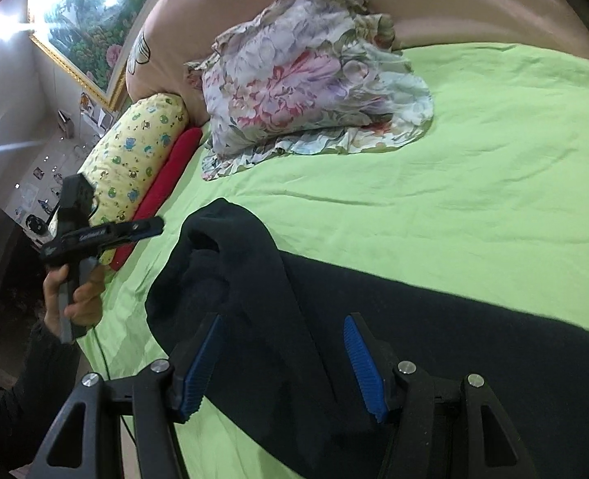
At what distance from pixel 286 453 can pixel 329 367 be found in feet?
0.268

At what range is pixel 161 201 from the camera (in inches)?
23.27

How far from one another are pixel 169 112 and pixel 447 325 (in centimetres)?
72.4

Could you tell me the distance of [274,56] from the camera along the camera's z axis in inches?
11.16

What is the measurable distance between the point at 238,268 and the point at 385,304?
0.452ft

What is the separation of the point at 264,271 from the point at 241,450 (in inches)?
6.89

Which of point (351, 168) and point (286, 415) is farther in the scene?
point (351, 168)

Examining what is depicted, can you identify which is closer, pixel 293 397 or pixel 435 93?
pixel 293 397

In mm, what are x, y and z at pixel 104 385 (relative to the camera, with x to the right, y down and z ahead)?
(-63, 48, 55)

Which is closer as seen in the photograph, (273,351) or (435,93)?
(273,351)

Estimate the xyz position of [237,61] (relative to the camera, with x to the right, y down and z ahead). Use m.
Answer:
(-0.087, -0.290, 0.328)

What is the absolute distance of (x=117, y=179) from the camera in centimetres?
50.7

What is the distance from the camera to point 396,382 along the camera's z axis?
68mm

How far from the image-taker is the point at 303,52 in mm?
263

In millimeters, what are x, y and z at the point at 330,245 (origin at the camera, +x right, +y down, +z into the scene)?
(36, 6, 252)

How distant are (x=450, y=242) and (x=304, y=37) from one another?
0.295 m

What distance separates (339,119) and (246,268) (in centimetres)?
22.0

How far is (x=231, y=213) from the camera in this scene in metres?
0.304

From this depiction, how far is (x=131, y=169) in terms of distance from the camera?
0.527m

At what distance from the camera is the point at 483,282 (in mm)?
140

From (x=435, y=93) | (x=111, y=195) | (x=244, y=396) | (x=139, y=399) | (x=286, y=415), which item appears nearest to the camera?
(x=139, y=399)

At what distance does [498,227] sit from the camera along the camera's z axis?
14.9 centimetres

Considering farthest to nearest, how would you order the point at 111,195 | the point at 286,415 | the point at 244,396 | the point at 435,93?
the point at 111,195 > the point at 435,93 > the point at 244,396 > the point at 286,415
